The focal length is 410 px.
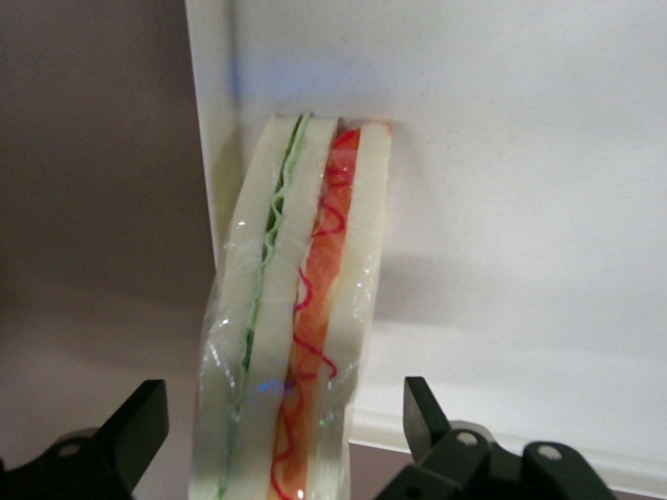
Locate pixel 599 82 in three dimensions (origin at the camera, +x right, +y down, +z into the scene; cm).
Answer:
(8.4, -5.5, 12.9)

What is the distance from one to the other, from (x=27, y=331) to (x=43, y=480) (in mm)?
207

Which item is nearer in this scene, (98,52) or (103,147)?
(98,52)

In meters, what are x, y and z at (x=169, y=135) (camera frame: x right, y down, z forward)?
(-0.068, -0.049, 0.164)

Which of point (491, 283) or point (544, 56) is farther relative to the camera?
point (491, 283)

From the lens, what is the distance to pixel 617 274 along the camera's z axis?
0.17m

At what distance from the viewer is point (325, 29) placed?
131 mm

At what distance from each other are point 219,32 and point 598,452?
29.2 cm

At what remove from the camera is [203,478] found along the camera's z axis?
12.1 centimetres

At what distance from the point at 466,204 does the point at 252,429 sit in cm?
11.2

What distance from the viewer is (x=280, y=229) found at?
0.438 feet

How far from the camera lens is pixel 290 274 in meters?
0.13

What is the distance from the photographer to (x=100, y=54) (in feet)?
0.49

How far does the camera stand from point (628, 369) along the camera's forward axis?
197 millimetres

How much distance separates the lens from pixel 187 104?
0.16 meters

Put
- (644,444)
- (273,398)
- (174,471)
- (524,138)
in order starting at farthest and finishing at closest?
(174,471), (644,444), (524,138), (273,398)

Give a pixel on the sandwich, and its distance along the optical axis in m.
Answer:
(295, 313), 0.126 m

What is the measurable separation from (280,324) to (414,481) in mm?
58
